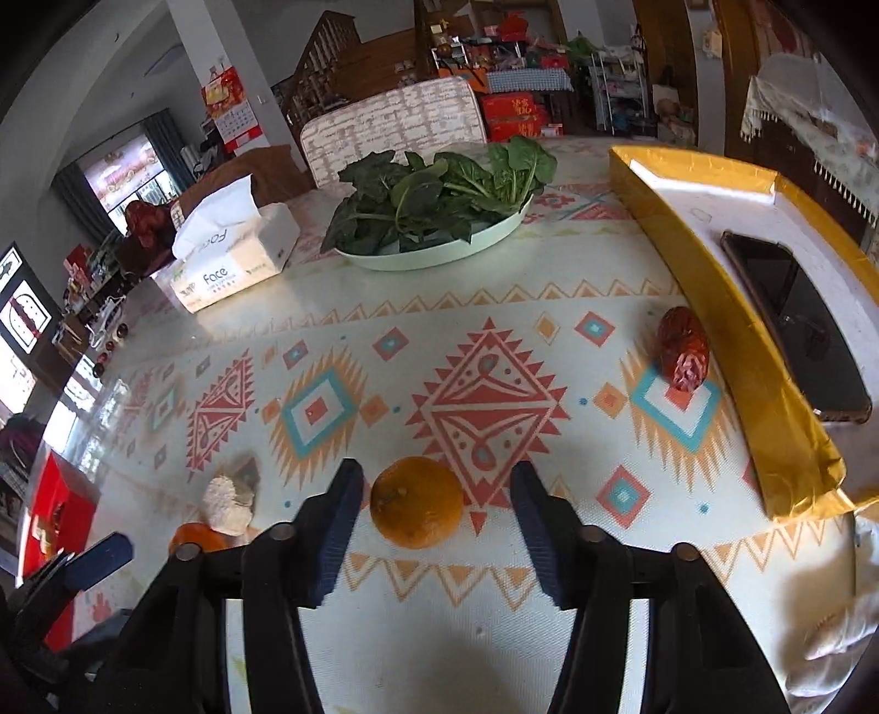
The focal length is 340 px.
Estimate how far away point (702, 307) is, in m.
0.13
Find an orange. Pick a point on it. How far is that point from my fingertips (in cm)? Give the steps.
Where the fingertips would meet: pixel (437, 472), depth ≈ 12.9 cm
Orange: pixel (416, 502), depth ≈ 10.2 cm
Forward = object depth − fingertip depth = 10.2 − 12.9 = -2.7 cm
Right of the fingertips ≈ -0.7 cm
Down from the fingertips ≈ 0.3 cm
Distance = √(forward² + right² + down²) = √((-2.7)² + (-0.7)² + 0.3²) = 2.8 cm
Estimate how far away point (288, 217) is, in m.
0.32
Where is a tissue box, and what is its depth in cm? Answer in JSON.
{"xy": [251, 251], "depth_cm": 26.9}
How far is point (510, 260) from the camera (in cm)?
21.2
